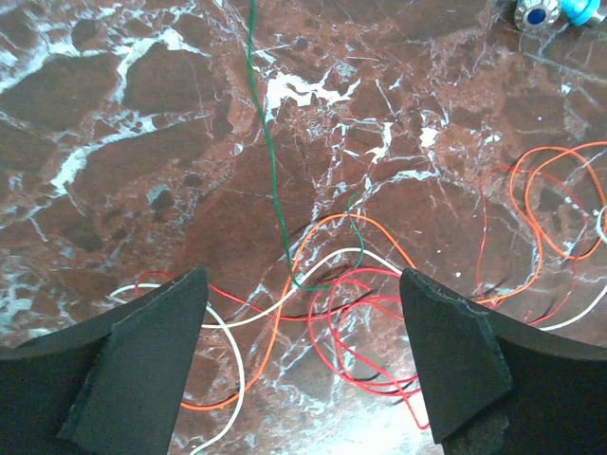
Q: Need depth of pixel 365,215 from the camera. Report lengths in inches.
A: 11.7
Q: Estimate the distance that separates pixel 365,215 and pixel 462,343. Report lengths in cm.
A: 20.7
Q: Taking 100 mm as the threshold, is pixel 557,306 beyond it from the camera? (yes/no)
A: Yes.
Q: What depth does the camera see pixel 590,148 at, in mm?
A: 358
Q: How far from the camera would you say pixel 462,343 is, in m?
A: 0.094
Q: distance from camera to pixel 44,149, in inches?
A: 10.2
